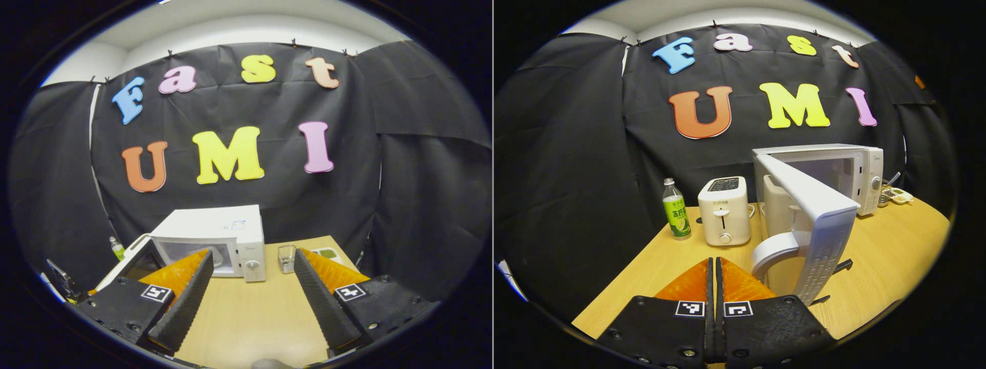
**Question:** I need to know if the spot at (764, 138) is closer than 0.4m to the camera.
A. Yes B. No
**Answer:** B

**Question:** Quick one: the spot at (686, 285) nearer the lens than the bottle located at (675, 210)?
A. Yes B. No
**Answer:** A

**Question:** nearer the camera? the pale toaster located at (724, 210) or the spot at (839, 210)
A. the pale toaster located at (724, 210) B. the spot at (839, 210)
**Answer:** B

**Question:** What's the distance to the microwave oven located at (854, 163) from the camera position?
A. 0.399m B. 0.703m
**Answer:** A

**Question:** The spot at (696, 258) vs the spot at (841, 177), which is nearer the lens?
A. the spot at (696, 258) B. the spot at (841, 177)
**Answer:** A

**Question:** Give me the range from the camera to the spot at (808, 93).
A. 0.148m B. 1.497m C. 0.693m D. 0.321m
**Answer:** C

